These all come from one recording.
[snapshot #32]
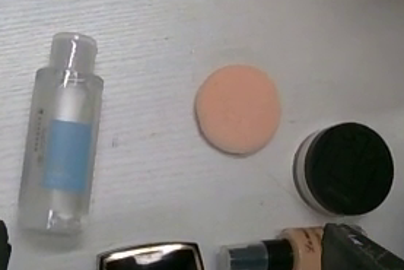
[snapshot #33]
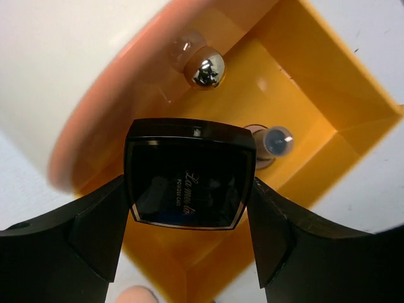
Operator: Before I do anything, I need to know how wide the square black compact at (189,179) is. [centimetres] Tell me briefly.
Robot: Probably around 6.9 centimeters.
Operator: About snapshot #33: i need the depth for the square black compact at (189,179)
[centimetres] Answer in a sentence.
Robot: I'd estimate 13.0 centimeters.
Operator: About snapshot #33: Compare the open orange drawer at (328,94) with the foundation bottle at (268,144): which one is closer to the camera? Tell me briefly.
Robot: The foundation bottle, by the look of it.
